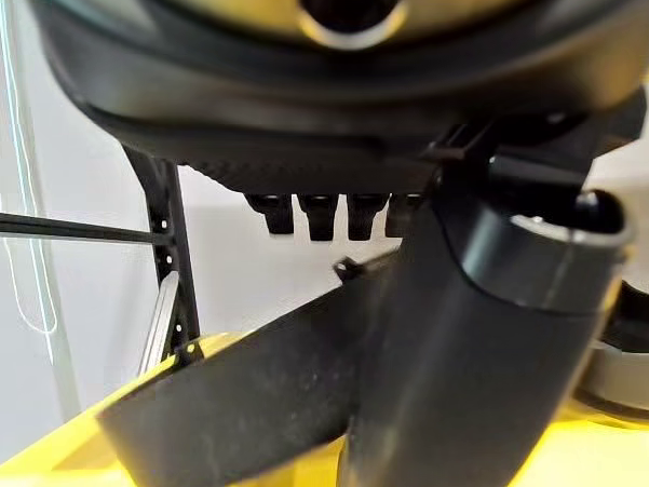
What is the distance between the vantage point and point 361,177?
8.1cm

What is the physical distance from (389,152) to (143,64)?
0.128ft

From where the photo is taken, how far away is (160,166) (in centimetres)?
53.7

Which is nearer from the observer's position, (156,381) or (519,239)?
(519,239)

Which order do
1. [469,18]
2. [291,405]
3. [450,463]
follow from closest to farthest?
[469,18] → [450,463] → [291,405]

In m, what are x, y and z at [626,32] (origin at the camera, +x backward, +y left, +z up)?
(-0.039, -0.037, 0.026)

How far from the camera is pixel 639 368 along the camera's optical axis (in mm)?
164

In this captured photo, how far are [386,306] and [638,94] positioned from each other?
0.054 meters

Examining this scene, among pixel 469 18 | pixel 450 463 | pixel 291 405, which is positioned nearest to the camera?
pixel 469 18

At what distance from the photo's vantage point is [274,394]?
0.086m

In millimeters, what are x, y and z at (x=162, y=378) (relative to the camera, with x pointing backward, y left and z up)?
(-95, 46, -39)

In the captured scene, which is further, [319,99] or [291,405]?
[291,405]

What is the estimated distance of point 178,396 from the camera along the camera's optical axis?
95mm

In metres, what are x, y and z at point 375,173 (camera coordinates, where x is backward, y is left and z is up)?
(-0.077, -0.012, 0.016)

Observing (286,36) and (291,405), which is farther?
(291,405)

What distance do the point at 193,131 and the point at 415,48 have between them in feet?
0.122

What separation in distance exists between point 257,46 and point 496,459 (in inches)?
3.12

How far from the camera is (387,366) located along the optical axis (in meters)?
0.066

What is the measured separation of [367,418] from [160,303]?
1.611 ft

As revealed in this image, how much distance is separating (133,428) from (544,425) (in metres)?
0.110

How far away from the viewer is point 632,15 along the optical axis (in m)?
0.037

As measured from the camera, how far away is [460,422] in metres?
0.058

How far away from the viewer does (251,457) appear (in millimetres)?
88
